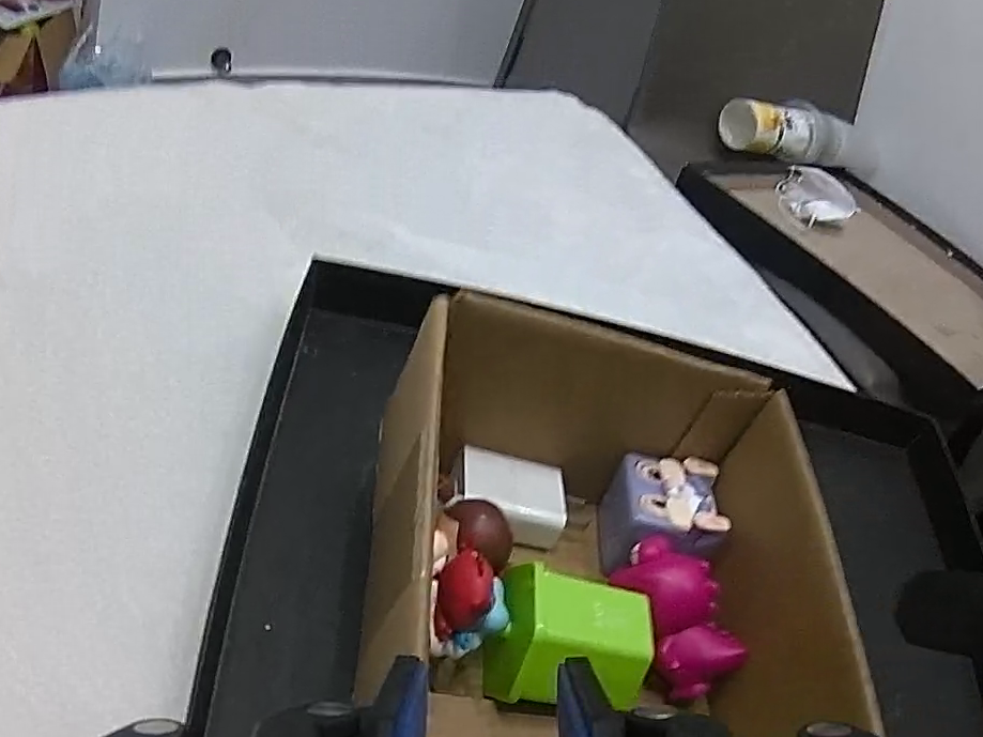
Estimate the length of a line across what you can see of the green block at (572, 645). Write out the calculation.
True size ≈ 5.3 cm
Edge pixels: (507, 628), (648, 667)
Size in pixels = √((648 - 507)² + (667 - 628)²) = 146 px
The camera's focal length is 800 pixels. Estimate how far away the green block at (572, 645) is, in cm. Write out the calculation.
Distance from the camera = focal length × true size / size in pixels = 800 × 5.3 / 146 = 29.0 cm
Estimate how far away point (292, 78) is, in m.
1.462
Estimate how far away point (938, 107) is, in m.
0.853
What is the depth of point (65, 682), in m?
0.253
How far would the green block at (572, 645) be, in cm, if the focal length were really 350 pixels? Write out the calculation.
Distance from the camera = focal length × true size / size in pixels = 350 × 5.3 / 146 = 12.7 cm
